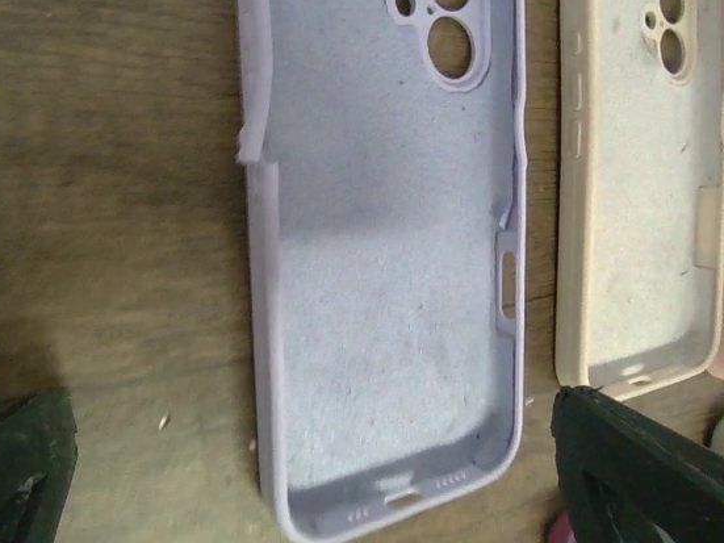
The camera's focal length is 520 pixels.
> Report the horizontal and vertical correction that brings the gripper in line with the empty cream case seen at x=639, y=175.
4.5 inches right, 0.6 inches up.
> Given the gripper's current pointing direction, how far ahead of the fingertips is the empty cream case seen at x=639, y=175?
3.8 inches.
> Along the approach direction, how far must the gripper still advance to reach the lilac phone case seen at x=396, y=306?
1.6 inches.
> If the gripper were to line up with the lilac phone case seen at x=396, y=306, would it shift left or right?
Right.
